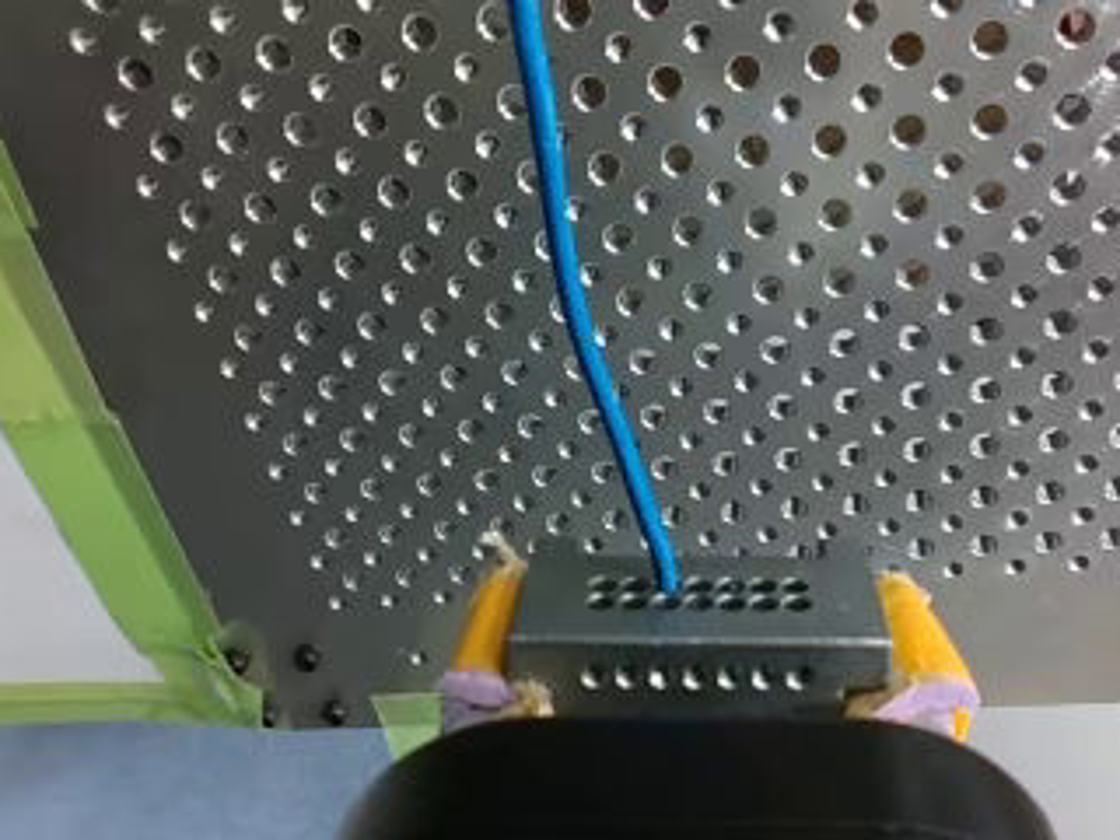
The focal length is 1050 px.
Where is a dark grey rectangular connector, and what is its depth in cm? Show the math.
Pixel: (761, 642)
Opposite edges: (516, 627), (883, 631)
Size in the image = √((883 − 516)² + (631 − 627)²) = 367 px
Physical size ≈ 4.1 cm
Distance from the camera = focal length × physical size / size in the image = 1050 × 4.1 / 367 = 11.7 cm
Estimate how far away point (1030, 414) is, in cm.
31.6
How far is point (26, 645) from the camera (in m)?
0.424
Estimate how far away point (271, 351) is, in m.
0.328
